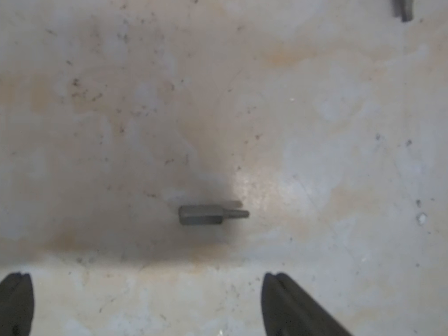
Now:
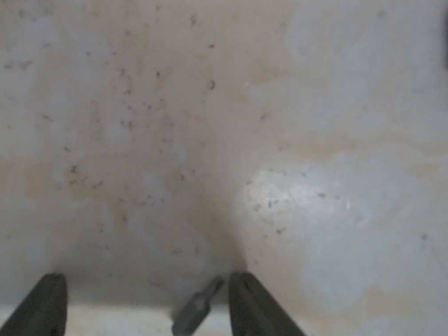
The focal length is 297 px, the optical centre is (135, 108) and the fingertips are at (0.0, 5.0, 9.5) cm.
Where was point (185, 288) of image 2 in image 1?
[178, 197]
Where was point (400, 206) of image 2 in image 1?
[356, 108]
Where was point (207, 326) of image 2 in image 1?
[200, 236]
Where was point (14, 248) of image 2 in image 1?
[18, 164]
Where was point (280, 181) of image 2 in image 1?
[256, 88]
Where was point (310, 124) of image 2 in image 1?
[278, 34]
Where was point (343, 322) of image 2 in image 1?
[316, 224]
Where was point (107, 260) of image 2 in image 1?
[106, 173]
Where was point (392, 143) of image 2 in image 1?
[346, 50]
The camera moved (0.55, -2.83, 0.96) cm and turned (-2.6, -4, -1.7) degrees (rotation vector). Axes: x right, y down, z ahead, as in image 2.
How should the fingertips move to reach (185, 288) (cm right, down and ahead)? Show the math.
Same point in image 1: (178, 197)
Lens distortion: small
With the camera's turn undone = (178, 197) rotated by (2.6, 4, 1.7) degrees = (196, 185)
Disparity in y = 185 - 288 = -103 px
Pixels from centre = 185 - 108 = 77 px
Depth = (focal length * move down - pixels from centre * move ahead) / disparity = (297 * (-2.83) - 77 * 0.96) / (-103) = (-840.51 - 73.92) / (-103) = -914.43 / (-103) = 8.9 cm
Right of the camera: about 1.5 cm
Down from the camera: about 5.0 cm
From the fingertips = (right, down, depth) - fingertips = (1.5, 5.0, 8.9) - (0.0, 5.0, 9.5) = (1.5, 0.0, -0.6) cm
Between the fingers? yes
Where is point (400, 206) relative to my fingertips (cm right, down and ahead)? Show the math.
Same point in image 1: (356, 108)
Lens distortion: small
With the camera's turn undone = (356, 108) rotated by (2.6, 4, 1.7) degrees = (390, 101)
Disparity in y = 101 - 206 = -105 px
Pixels from centre = 101 - 108 = -7 px
Depth = (focal length * move down - pixels from centre * move ahead) / disparity = (297 * (-2.83) - (-7) * 0.96) / (-105) = (-840.51 - (-6.72)) / (-105) = -833.79 / (-105) = 7.9 cm
Right of the camera: about 7.1 cm
Down from the camera: about 2.4 cm
From the fingertips = (right, down, depth) - fingertips = (7.1, 2.4, 7.9) - (0.0, 5.0, 9.5) = (7.1, -2.6, -1.6) cm
Between the fingers? no
